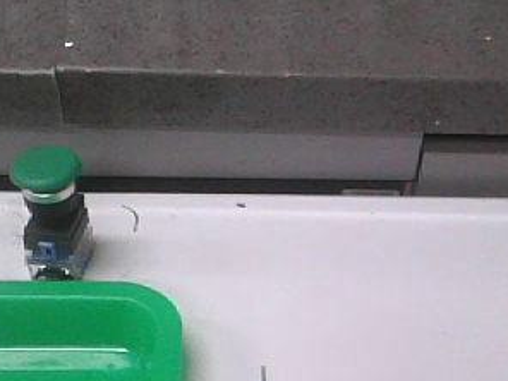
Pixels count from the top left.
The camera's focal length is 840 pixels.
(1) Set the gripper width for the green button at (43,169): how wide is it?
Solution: 3.7 cm
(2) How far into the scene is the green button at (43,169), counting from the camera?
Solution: 46.0 cm
